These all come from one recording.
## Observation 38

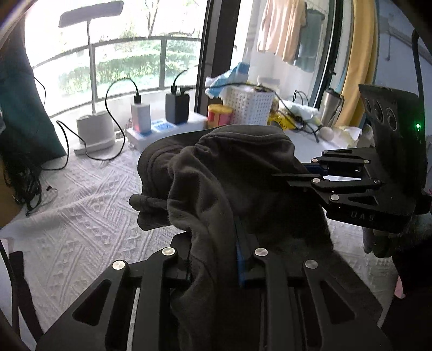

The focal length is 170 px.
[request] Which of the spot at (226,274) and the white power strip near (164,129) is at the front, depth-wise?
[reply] spot at (226,274)
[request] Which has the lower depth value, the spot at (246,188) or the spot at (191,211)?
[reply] spot at (191,211)
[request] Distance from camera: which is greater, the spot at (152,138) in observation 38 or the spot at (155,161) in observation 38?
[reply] spot at (152,138) in observation 38
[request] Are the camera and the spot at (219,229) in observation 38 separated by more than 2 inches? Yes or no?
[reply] Yes
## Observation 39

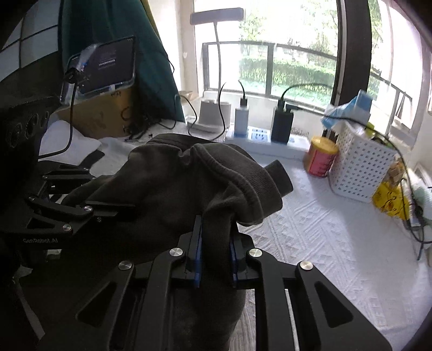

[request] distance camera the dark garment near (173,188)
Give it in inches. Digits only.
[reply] 5.7
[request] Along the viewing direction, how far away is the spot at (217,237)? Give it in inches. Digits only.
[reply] 3.7
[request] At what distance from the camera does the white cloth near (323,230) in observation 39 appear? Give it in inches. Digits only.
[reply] 7.3
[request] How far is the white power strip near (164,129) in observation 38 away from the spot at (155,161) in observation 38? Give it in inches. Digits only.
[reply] 8.4
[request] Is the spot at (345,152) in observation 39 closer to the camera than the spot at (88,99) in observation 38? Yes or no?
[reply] Yes
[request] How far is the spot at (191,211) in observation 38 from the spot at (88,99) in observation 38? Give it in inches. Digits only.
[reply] 71.9
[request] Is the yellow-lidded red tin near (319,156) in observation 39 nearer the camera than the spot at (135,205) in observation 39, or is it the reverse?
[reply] spot at (135,205) in observation 39
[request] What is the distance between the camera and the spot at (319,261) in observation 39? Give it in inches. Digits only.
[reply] 6.0
